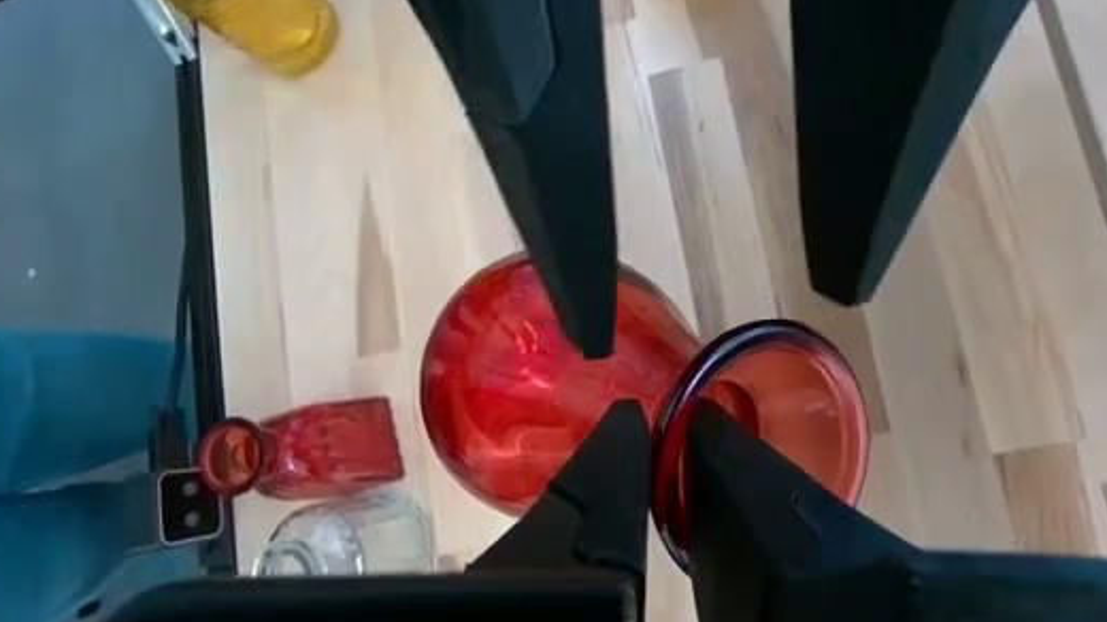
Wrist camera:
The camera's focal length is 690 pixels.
To reach where the vase lip seen at (761, 333) sits, must the red vase seen at (320, 450) move closer to the camera or farther from the camera? -> closer
Which way, up or down in the image, would the vase lip seen at (761, 333) have to slide to end up at the red vase seen at (320, 450)? -> down
Looking at this image, is the red vase seen at (320, 450) narrow enough for a gripper whose fingers open to 20 mm? (Y/N) -> N
Which direction, right or left, gets the vase lip seen at (761, 333) over to the red vase seen at (320, 450)? -> left
